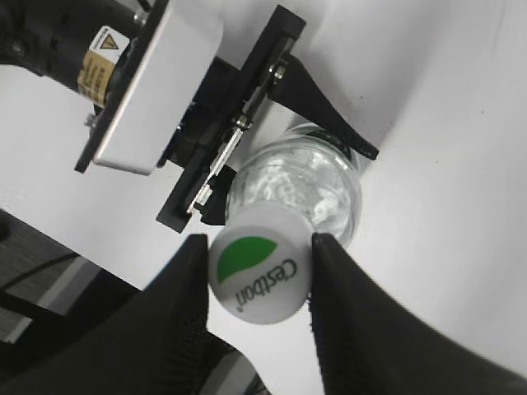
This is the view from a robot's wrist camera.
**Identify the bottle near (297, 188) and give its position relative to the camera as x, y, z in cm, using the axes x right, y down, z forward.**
(1.2, 0.2, 14.7)

